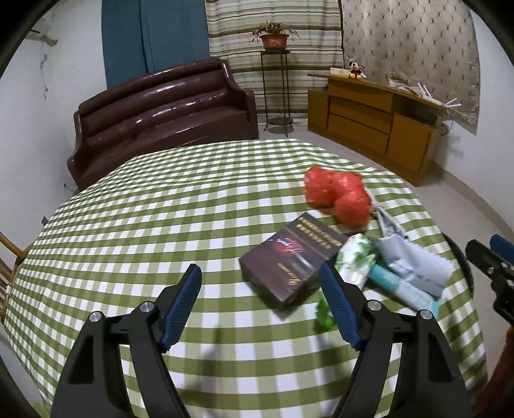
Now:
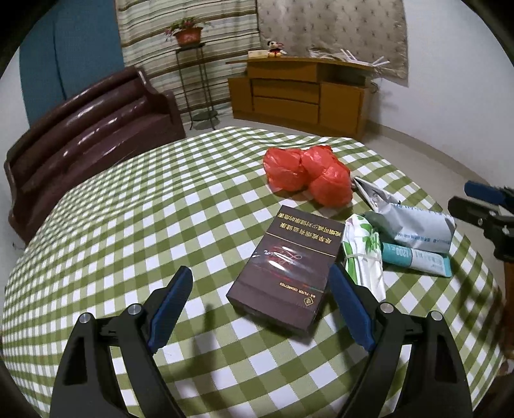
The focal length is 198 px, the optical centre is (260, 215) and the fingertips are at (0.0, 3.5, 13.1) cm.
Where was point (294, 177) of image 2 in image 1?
[323, 194]
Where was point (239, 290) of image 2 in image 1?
[249, 259]
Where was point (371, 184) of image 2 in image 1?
[389, 216]
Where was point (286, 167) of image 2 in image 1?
[320, 183]
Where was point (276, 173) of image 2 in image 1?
[311, 187]
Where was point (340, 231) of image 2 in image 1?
[342, 242]
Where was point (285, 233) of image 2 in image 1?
[298, 231]
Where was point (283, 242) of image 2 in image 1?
[293, 237]
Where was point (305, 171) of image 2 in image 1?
[334, 190]
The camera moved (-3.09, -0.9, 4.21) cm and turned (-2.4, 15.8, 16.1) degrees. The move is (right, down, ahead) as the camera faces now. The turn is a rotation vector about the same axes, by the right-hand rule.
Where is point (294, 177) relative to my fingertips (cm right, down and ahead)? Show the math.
Match in image 1: (323, 194)
Lens distortion: too large to triangulate
Depth: about 18.4 cm
Right of the camera = (x - centre x) * depth / focal length = (294 - 260) * 18.4 / 198 = 3.2 cm
Down from the camera = (y - centre y) * depth / focal length = (177 - 215) * 18.4 / 198 = -3.5 cm
From the fingertips = (right, down, depth) - fingertips = (3.2, -3.5, 18.4) - (0.0, 3.5, 13.1) = (3.2, -7.0, 5.3) cm
If I closed now, would that point be between the fingertips? no
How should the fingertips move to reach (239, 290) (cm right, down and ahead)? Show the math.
Match in image 1: (249, 259)
Lens distortion: small
Without the rotation = (249, 259) rotated by (2.4, -15.8, -16.1) degrees = (205, 261)
Shift in x = 205 - 239 = -34 px
Pixels from centre = 205 - 260 = -55 px
Depth = (focal length * move right - pixels from centre * move ahead) / shift = (198 * (-3.09) - (-55) * 4.21) / (-34) = (-611.82 - (-231.55)) / (-34) = -380.27 / (-34) = 11.2 cm
Right of the camera: about -1.2 cm
Down from the camera: about 4.4 cm
From the fingertips = (right, down, depth) - fingertips = (-1.2, 4.4, 11.2) - (0.0, 3.5, 13.1) = (-1.2, 0.9, -1.9) cm
If I closed now, would that point be between the fingertips? yes
